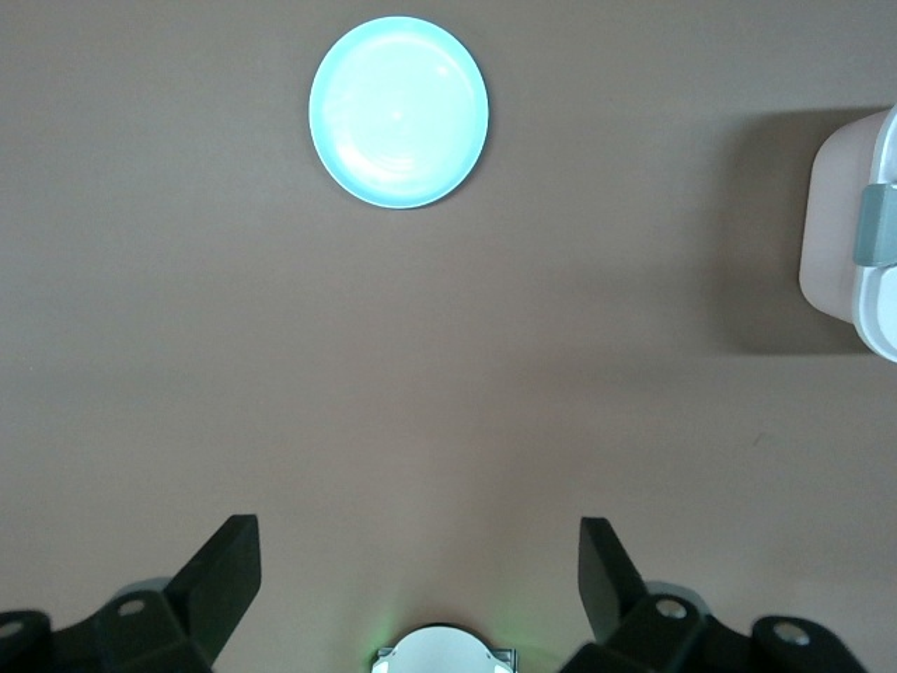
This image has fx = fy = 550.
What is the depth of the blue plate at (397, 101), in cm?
56.9
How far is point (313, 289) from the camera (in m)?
0.618
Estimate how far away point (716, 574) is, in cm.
67.8
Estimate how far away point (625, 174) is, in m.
0.573
